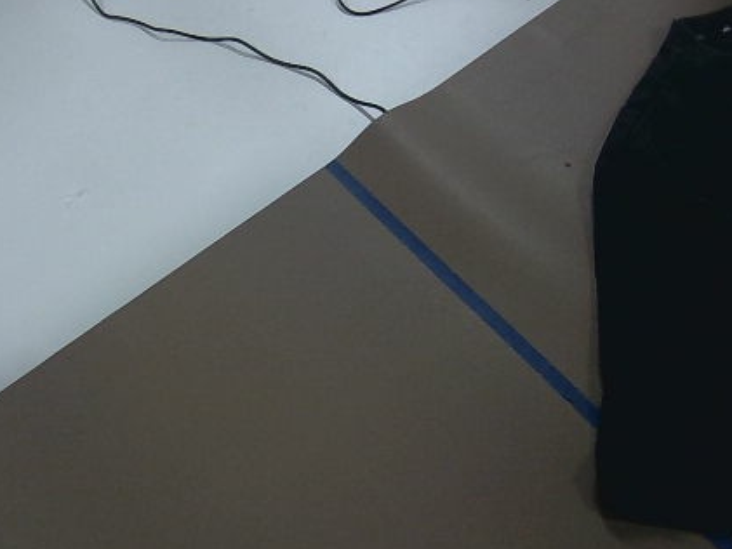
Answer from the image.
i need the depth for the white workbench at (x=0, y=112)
0.776 m
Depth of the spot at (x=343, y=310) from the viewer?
0.528 m
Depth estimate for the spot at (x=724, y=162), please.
0.560 m
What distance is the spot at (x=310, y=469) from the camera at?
0.479 m
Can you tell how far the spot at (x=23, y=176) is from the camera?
0.733 m
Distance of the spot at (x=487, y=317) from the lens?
0.520 m
